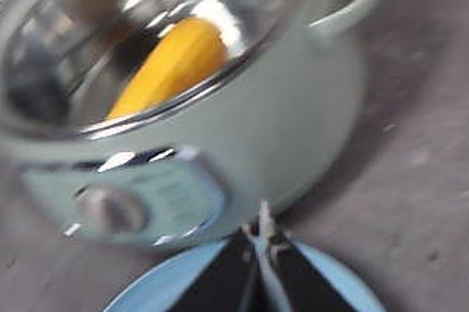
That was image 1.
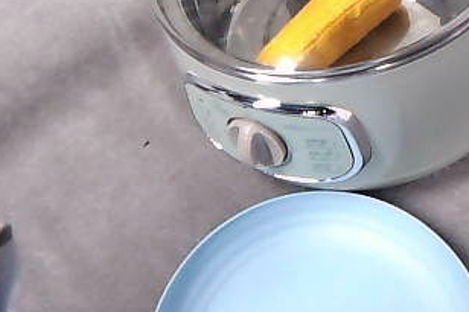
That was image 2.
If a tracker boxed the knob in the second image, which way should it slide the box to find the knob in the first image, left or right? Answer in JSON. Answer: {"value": "left"}
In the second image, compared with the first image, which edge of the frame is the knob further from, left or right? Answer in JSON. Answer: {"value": "left"}
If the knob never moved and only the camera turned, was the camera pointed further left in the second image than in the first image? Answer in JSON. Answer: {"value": "yes"}
